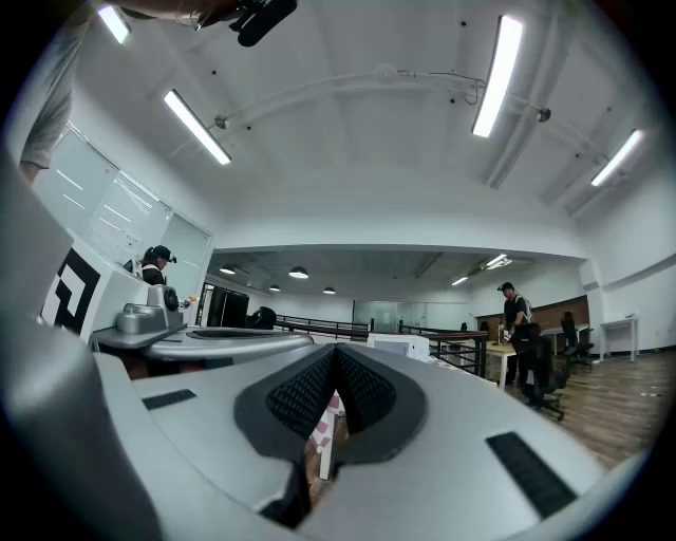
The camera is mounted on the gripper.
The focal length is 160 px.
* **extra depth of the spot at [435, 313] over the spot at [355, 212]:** 326 cm.
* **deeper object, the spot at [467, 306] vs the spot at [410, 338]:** The spot at [467, 306].
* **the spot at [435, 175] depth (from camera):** 233 cm.
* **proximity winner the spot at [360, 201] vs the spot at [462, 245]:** The spot at [462, 245].
